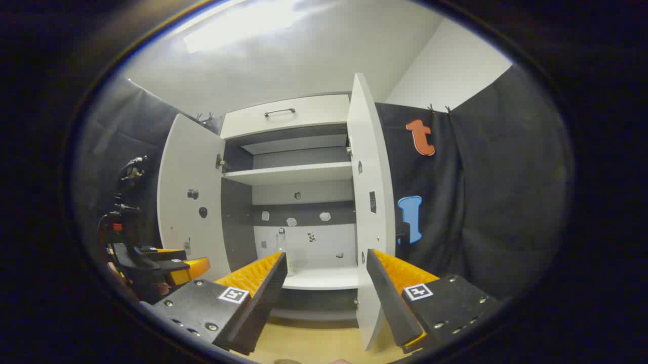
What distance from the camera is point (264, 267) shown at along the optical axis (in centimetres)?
11.1

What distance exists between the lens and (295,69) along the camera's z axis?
4.864ft

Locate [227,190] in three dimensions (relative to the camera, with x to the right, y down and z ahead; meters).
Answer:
(-0.370, 0.020, 0.536)

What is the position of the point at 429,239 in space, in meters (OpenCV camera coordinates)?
(0.646, 0.379, 0.800)

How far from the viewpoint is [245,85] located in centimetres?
159.6

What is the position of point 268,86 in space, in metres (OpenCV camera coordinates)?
(-0.767, -1.537, 1.735)

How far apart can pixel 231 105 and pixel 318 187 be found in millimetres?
2371

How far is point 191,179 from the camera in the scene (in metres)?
0.347

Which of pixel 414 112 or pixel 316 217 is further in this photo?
pixel 414 112

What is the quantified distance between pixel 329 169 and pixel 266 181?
303 mm

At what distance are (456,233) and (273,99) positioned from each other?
135.5 cm

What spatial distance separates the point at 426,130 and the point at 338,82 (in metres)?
1.579

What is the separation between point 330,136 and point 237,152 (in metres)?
0.404

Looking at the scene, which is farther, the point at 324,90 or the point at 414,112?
the point at 324,90

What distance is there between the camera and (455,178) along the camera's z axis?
0.816 metres

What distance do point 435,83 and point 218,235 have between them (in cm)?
206.6

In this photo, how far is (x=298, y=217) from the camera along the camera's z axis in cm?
73.0

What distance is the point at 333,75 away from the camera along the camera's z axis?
1658mm

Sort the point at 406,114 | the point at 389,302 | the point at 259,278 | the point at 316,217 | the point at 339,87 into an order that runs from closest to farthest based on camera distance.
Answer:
the point at 389,302
the point at 259,278
the point at 316,217
the point at 406,114
the point at 339,87

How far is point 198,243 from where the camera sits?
13.34 inches

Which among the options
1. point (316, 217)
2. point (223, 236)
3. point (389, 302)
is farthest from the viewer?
point (316, 217)

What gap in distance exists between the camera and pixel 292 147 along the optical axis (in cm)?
73.3
